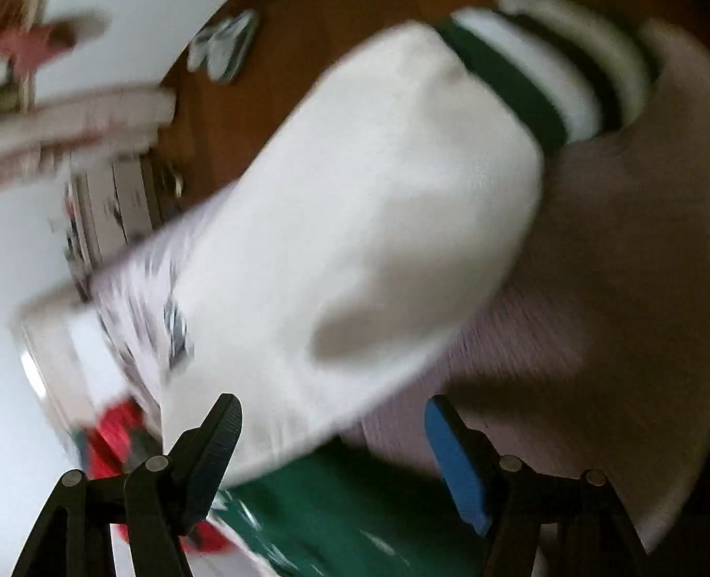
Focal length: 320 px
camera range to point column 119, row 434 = 909 mm
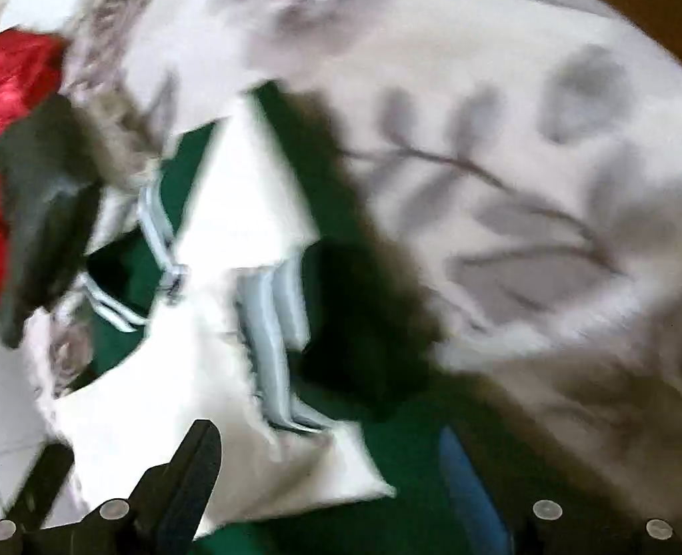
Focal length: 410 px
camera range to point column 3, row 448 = 1169 mm
